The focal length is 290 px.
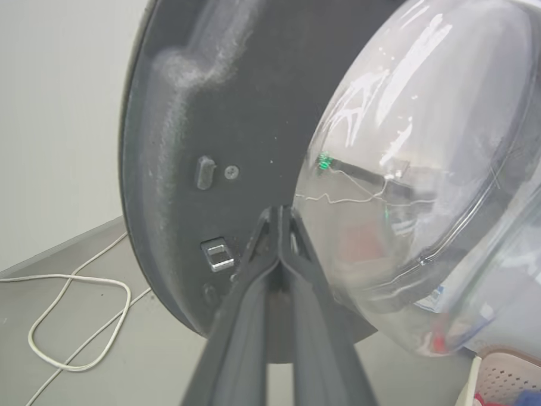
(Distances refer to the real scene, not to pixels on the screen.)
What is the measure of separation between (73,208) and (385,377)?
0.951m

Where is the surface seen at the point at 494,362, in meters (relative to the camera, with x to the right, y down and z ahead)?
(0.384, 0.275, 0.471)

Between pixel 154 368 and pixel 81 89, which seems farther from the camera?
pixel 81 89

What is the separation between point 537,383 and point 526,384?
0.017m

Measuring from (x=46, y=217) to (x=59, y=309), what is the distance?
0.287 metres

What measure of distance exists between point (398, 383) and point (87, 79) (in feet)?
3.344

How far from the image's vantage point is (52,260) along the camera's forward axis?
0.907 m

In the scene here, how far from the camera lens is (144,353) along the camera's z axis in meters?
0.642

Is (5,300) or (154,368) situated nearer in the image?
(154,368)

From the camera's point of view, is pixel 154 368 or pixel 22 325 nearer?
pixel 154 368

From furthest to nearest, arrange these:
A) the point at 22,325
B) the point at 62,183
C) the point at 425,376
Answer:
the point at 62,183 > the point at 22,325 > the point at 425,376

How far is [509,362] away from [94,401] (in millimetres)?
749

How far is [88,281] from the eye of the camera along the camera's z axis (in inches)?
32.66

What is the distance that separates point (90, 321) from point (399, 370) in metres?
0.701

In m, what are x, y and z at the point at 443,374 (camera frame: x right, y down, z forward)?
(0.350, 0.350, 0.570)

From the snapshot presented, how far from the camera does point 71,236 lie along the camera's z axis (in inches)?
37.48

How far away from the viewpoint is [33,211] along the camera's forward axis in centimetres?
85.5

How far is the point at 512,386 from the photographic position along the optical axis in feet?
1.560

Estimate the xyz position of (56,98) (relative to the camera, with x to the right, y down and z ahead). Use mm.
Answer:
(-540, -265, 761)

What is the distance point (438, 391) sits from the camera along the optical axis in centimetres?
54.5

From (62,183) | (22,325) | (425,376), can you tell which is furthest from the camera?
(62,183)

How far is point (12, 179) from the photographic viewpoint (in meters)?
0.783

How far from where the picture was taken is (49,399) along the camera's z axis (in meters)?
0.574
